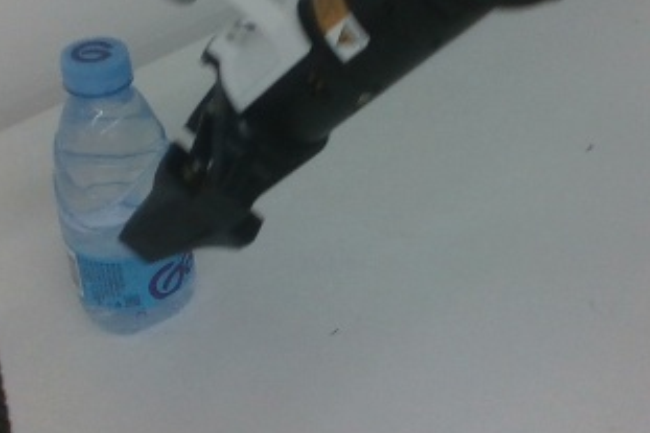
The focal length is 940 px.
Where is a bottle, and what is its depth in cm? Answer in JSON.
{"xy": [109, 134], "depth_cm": 45.0}
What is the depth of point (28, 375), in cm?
50.8
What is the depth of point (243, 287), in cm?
55.2
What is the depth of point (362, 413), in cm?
48.3
